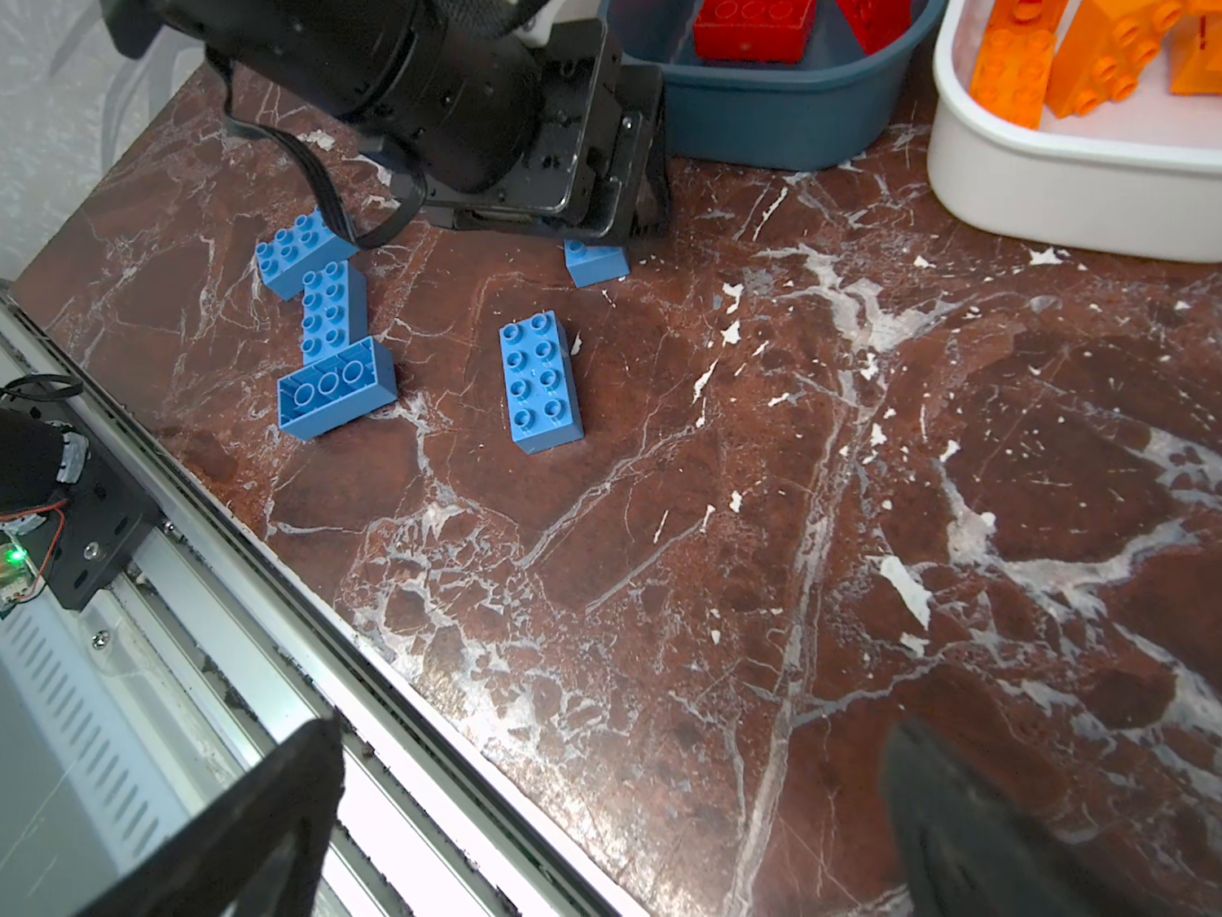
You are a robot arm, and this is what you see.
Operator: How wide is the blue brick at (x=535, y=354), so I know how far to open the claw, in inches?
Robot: Probably around 1.4 in.
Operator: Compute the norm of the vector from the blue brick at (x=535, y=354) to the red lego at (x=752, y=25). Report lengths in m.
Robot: About 0.219 m apart.
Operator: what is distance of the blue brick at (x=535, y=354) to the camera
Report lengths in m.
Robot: It's roughly 0.281 m from the lens.
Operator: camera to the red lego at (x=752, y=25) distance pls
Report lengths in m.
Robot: Depth: 0.314 m.
